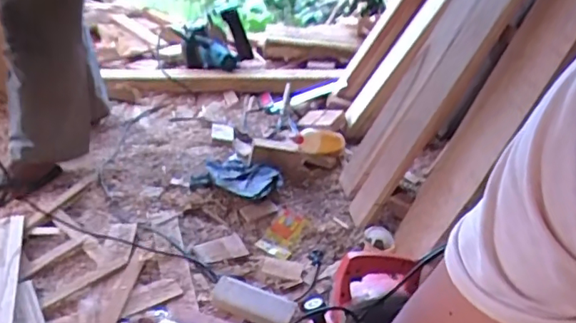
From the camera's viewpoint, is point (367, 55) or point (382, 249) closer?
point (382, 249)

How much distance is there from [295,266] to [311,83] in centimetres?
83.2

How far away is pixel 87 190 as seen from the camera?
132.7 cm

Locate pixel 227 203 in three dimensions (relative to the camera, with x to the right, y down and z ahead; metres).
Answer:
(-0.147, 0.102, 1.311)

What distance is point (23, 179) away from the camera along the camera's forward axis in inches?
54.16

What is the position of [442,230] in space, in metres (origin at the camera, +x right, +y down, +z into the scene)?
(0.297, 0.133, 1.041)

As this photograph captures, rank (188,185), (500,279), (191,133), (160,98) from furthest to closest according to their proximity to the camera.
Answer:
1. (160,98)
2. (191,133)
3. (188,185)
4. (500,279)

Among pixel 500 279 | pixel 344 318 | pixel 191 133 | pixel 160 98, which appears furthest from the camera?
pixel 160 98

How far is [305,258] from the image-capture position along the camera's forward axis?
1202 mm

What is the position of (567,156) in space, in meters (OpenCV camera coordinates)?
(0.149, -0.003, 0.288)

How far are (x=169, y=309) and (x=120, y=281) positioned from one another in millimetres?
128

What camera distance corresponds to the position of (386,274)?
967mm

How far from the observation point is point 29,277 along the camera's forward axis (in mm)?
1054

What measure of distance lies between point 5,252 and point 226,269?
454mm

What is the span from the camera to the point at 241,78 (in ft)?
5.977

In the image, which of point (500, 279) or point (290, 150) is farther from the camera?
point (290, 150)

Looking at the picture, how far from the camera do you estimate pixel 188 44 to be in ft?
6.618

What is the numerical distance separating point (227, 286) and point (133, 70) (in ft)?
3.658

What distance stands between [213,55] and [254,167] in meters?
0.630

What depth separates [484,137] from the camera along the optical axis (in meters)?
1.002

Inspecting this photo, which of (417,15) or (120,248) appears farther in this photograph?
(417,15)

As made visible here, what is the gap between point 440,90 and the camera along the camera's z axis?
3.621 feet

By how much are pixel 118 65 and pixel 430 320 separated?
1.749m
